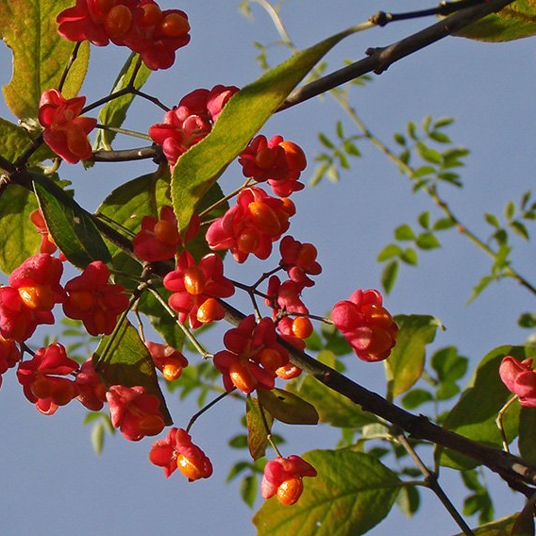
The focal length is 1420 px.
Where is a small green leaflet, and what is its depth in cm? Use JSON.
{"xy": [241, 126], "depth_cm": 28.7}
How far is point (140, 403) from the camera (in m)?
0.337
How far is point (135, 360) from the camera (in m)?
0.355
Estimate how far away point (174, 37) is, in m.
0.337
